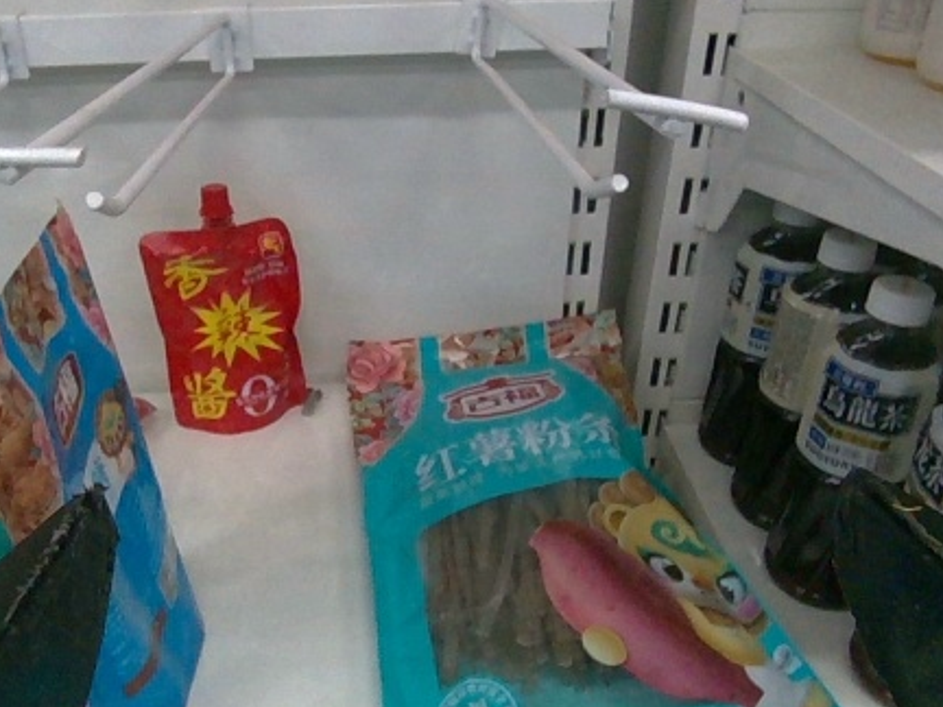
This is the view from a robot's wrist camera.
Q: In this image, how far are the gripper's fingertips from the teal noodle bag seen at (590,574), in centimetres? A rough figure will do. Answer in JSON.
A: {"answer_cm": 35}
